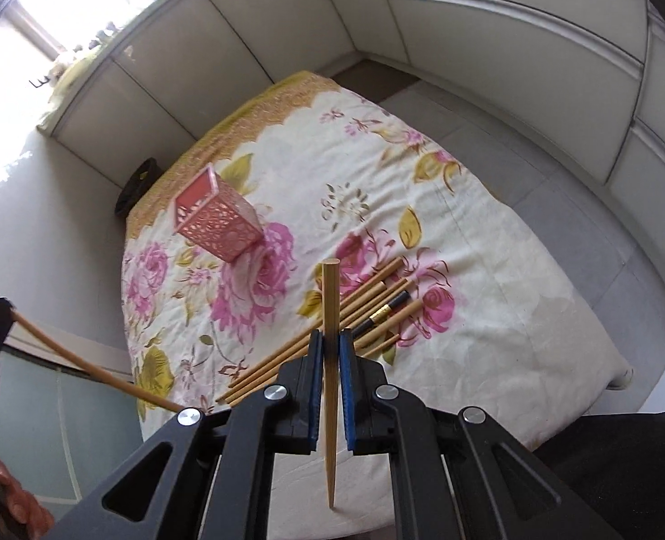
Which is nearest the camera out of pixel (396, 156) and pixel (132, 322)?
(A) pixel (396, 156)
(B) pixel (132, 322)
(A) pixel (396, 156)

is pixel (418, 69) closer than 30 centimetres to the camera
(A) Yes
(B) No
(B) No

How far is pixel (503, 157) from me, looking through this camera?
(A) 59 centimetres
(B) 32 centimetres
(A) 59 centimetres

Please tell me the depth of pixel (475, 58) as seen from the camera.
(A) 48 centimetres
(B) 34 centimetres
(A) 48 centimetres

